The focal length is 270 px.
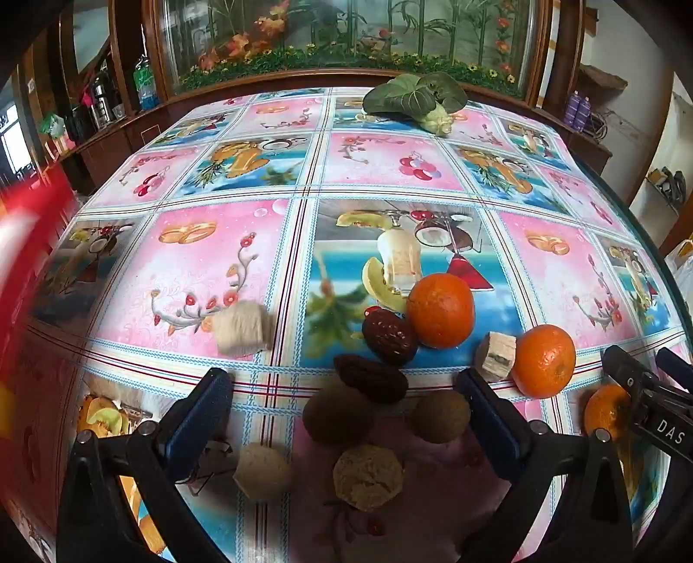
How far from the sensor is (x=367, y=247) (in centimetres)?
16.2

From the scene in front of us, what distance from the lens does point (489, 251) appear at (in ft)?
0.537

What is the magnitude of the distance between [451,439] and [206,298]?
0.142 metres

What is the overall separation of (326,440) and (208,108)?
0.583m

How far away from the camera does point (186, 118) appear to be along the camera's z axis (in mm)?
370

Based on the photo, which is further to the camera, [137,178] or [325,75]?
[325,75]

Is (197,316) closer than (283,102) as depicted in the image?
Yes

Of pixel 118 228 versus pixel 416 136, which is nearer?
pixel 118 228

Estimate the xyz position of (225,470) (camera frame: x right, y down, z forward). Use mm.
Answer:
(-50, 75, 87)

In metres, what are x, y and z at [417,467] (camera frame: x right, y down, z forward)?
(0.030, 0.072, 0.090)

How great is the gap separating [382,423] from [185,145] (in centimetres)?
39.9

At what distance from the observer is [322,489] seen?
8.5 cm

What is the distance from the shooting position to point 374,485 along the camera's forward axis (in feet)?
0.241

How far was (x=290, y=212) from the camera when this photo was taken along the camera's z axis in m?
0.182

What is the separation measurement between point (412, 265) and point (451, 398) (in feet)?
0.283

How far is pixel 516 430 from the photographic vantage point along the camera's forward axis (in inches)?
2.43

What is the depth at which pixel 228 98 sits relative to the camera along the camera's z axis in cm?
87.8

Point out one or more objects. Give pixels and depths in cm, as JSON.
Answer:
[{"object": "patterned tablecloth", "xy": [243, 242], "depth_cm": 16.5}, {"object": "leafy green vegetable", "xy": [412, 98], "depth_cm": 27.2}]
